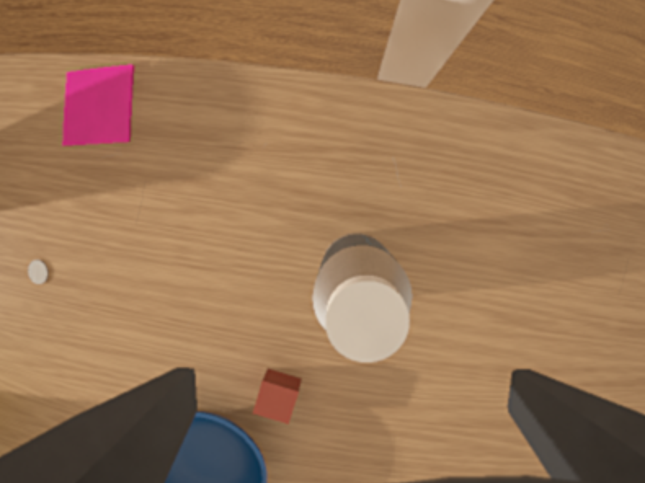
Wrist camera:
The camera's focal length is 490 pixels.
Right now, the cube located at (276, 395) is 0.171 metres from the gripper tips.
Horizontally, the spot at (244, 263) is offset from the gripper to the left.
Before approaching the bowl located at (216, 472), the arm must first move 0.089 metres to the left and 0.139 metres down.
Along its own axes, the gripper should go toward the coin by 0.220 metres to the left and 0.007 metres up.
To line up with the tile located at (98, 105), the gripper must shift left.
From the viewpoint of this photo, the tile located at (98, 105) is 0.303 metres away.
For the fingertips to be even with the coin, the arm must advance 0.181 metres.
